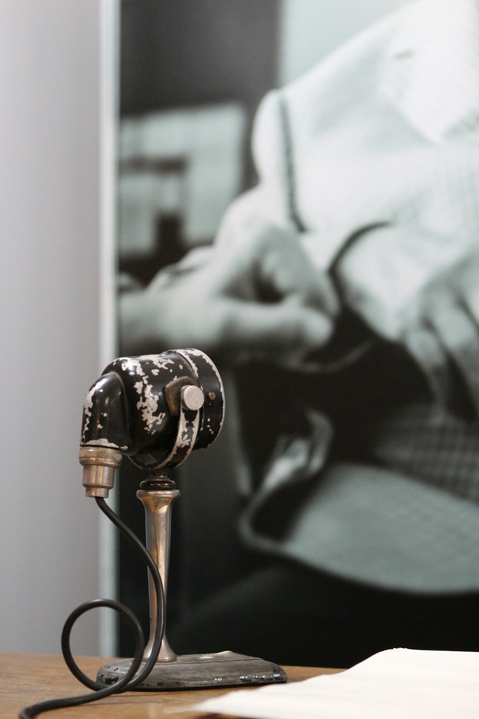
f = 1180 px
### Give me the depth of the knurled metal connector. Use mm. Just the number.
704

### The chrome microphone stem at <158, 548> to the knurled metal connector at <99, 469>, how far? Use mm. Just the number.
76

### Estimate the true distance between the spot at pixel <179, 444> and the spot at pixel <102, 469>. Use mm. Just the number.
55

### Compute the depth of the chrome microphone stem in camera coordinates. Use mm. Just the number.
748

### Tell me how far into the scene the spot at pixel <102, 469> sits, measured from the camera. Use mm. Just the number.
705

